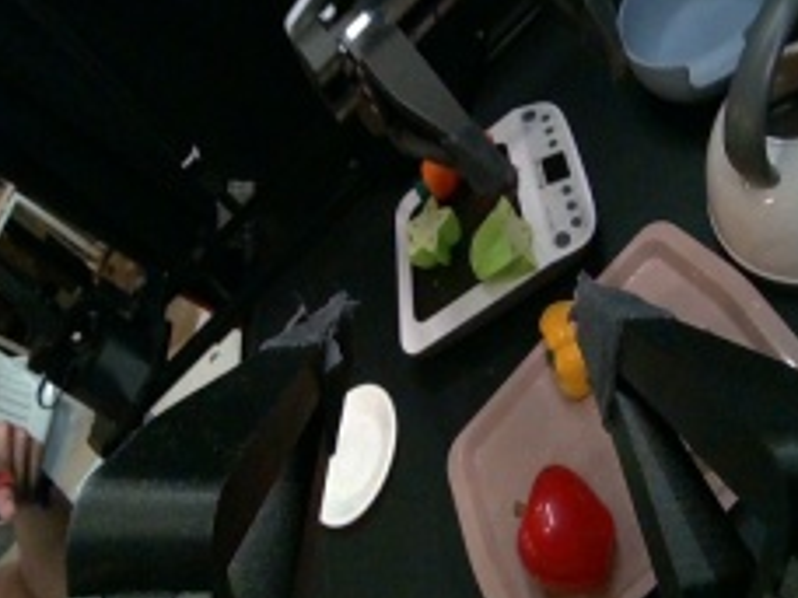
Prompt: If the kettle gets towed away from the middle of the image, which side goes first, left or right?
A. right
B. left
Response: A

Prompt: If you read the image row by row starting at the top edge, which of the kettle or the glossy red apple comes up first?
A. the kettle
B. the glossy red apple
Response: A

Prompt: To help a person at the camera spot the kettle, should I tell them it's left or right of the glossy red apple?
A. left
B. right
Response: B

Prompt: Which half of the picture would contain the tray at (526, 428), right or left, after a flip that keeps the top and bottom edges where they are?
A. right
B. left
Response: B

Prompt: Rotate this image 180 degrees: would the glossy red apple then appear lower than the kettle?
A. yes
B. no
Response: B

